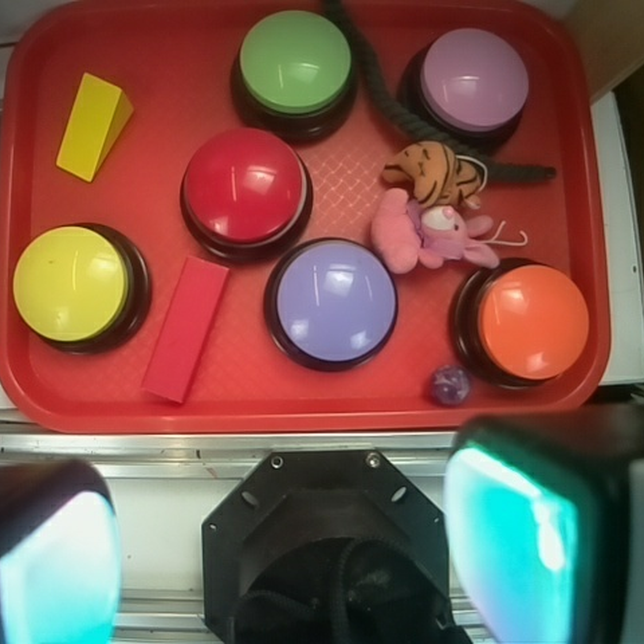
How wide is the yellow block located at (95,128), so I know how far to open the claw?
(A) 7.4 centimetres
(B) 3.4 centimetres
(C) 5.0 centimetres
B
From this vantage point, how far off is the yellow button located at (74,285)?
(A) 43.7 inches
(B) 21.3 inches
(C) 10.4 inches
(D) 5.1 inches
C
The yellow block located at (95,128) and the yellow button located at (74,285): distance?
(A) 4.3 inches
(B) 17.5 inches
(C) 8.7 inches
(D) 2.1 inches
A
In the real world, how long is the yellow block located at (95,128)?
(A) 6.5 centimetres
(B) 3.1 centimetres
A
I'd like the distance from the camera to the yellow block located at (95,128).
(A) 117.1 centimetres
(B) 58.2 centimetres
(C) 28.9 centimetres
C
